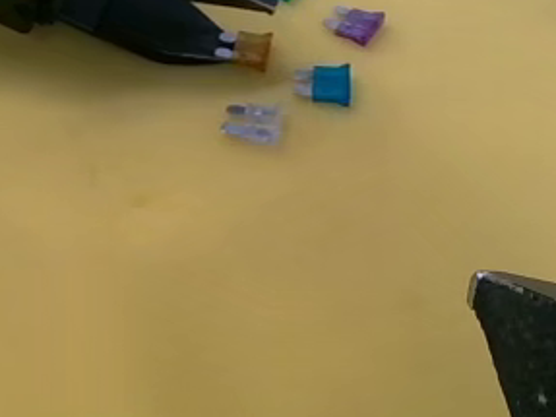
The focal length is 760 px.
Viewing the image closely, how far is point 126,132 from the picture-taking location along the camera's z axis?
23.7 cm

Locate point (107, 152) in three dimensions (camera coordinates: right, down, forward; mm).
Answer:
(-53, -17, 230)

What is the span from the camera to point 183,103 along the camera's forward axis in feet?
0.83

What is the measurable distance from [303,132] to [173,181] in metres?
0.05

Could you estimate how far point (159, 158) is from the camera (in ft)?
0.76

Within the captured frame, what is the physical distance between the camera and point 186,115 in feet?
0.81

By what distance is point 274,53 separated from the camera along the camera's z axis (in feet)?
0.92

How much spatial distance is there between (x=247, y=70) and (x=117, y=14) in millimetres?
50

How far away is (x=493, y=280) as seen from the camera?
0.11 meters

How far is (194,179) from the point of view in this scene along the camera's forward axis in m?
0.23

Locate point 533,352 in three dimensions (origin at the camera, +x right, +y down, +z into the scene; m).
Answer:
(0.030, 0.017, 0.097)

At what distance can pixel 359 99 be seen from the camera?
0.880 feet

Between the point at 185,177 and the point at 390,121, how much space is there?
76 mm

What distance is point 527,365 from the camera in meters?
0.10

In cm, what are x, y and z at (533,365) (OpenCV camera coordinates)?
(3.0, 1.9, 9.7)
